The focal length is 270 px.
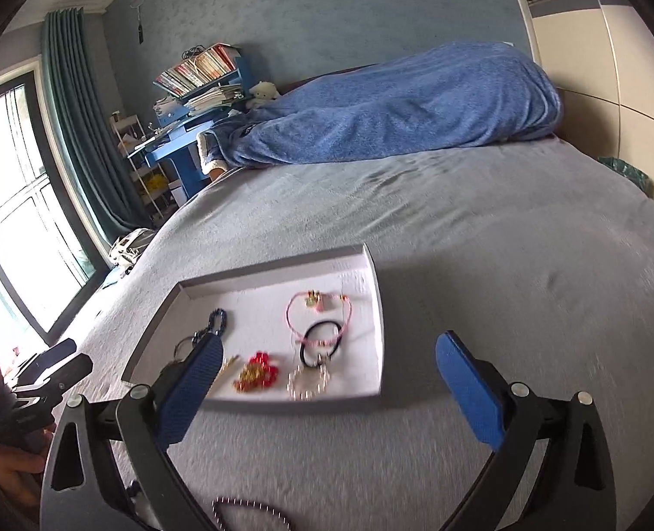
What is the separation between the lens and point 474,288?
0.262m

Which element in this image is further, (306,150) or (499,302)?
(306,150)

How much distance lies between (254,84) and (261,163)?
917 mm

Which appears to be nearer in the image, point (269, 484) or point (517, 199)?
point (269, 484)

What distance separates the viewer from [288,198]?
630 mm

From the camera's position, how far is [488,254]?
0.298 metres

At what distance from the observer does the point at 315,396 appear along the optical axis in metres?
0.209

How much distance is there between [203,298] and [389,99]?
33.59 inches

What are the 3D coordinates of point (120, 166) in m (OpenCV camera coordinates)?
(-1.619, -0.770, 1.504)

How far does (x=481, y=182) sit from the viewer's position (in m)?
0.464

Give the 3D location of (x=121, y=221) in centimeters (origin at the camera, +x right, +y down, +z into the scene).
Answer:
(-149.2, -31.7, 149.3)

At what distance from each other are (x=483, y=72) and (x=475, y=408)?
3.226 ft

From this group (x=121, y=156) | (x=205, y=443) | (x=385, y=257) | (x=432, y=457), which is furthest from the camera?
(x=121, y=156)

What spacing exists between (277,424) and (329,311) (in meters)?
0.134

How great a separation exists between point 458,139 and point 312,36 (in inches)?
49.12

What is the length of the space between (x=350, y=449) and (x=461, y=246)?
28.2 centimetres

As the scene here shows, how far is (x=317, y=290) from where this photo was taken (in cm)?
31.2

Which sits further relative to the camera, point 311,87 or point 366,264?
point 311,87

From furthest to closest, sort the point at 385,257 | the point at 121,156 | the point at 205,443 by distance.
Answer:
the point at 121,156 → the point at 385,257 → the point at 205,443

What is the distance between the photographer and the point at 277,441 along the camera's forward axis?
0.605 feet

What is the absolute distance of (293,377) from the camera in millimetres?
227

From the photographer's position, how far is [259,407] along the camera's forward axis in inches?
7.60

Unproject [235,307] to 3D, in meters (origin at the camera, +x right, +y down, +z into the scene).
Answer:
(-0.124, 0.057, 0.343)
